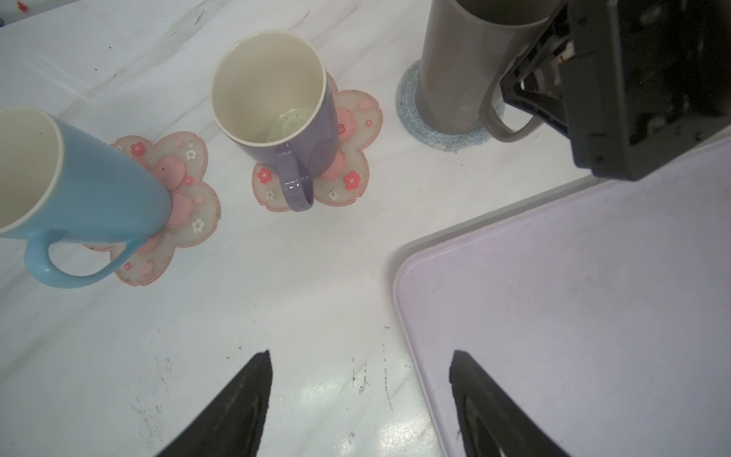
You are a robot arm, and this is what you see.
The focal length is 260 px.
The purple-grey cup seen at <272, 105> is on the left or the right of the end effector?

left

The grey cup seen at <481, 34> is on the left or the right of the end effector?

right

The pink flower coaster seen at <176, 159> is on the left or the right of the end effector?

left

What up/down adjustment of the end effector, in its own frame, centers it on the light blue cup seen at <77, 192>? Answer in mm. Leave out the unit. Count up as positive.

27

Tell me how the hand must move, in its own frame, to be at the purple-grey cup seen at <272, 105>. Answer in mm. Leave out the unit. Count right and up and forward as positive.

-86, 70, 207

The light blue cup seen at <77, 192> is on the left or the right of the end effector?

left

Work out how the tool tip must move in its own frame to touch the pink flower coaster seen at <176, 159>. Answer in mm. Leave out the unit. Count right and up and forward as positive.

-199, 20, 212

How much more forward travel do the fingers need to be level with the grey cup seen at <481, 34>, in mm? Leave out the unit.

115

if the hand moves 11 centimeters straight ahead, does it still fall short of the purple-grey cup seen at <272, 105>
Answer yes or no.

Yes.

